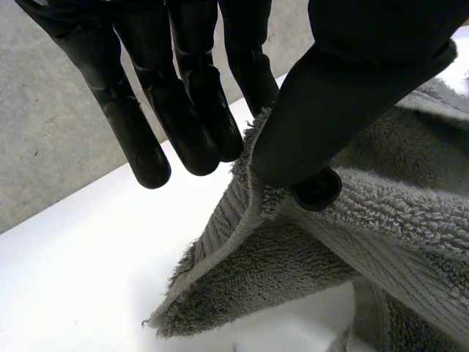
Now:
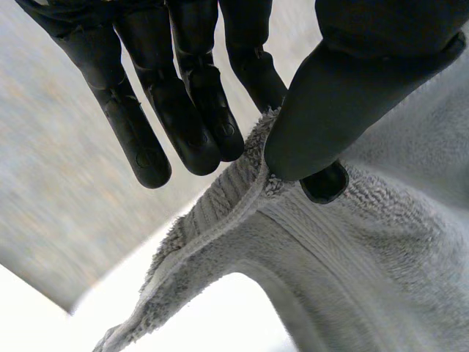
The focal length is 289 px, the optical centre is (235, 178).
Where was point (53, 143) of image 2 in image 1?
out of view
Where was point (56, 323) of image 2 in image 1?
out of view
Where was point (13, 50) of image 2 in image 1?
out of view
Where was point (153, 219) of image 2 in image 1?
[23, 201]
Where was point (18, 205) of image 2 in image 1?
out of view
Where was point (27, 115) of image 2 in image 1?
out of view
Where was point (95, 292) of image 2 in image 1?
out of view
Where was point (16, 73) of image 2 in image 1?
out of view
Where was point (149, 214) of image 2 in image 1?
[18, 193]
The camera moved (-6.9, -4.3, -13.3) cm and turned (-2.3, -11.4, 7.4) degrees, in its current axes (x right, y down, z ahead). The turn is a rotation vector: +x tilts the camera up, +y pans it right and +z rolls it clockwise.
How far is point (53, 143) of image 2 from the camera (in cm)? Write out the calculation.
Same point in image 1: out of view, so can't triangulate
Depth by eye ≈ 61.5 cm
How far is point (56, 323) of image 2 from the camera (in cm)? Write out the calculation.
Same point in image 1: out of view, so can't triangulate
Depth by eye ≈ 61.7 cm
